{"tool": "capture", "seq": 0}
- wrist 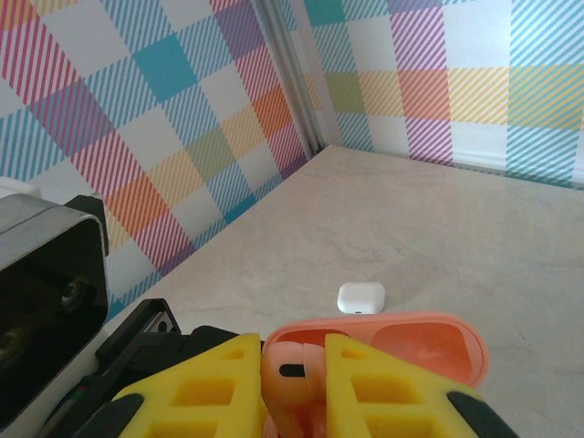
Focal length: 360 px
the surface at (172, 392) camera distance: 6.5 cm
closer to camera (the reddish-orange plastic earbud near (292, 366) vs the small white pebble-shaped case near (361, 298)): the reddish-orange plastic earbud
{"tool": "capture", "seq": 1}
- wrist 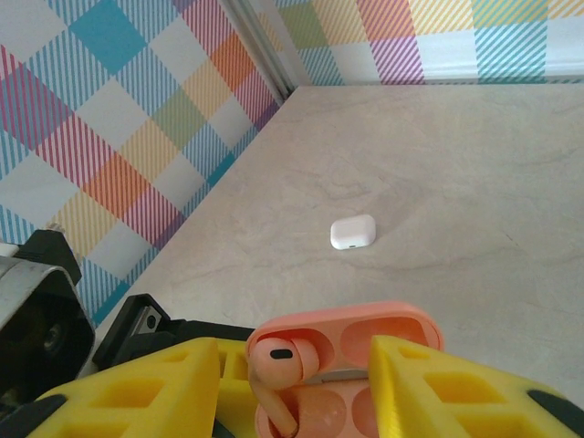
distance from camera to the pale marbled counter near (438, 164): 48.9 cm
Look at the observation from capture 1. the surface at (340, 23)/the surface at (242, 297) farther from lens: the surface at (340, 23)
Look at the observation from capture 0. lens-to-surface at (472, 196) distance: 55.1 cm
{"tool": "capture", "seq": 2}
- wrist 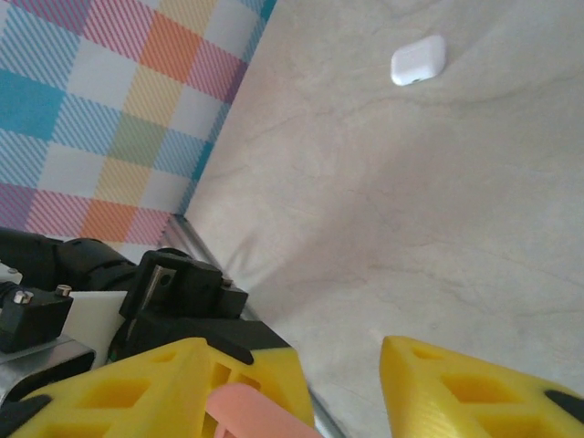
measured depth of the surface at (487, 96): 34.6 cm
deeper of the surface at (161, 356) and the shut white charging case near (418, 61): the shut white charging case near (418, 61)
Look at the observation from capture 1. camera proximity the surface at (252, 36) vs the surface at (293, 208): the surface at (293, 208)
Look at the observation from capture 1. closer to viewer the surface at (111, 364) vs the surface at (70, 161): the surface at (111, 364)
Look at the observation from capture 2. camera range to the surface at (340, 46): 49.5 cm
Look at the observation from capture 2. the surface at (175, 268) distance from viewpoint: 18.2 cm
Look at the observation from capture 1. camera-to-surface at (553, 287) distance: 33.6 cm
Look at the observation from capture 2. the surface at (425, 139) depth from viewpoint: 38.5 cm
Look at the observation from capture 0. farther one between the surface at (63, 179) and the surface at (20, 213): the surface at (63, 179)
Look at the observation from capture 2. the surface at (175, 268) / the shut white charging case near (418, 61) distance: 34.2 cm
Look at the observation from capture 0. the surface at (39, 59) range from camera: 50.2 cm
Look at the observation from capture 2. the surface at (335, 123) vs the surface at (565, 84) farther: the surface at (335, 123)
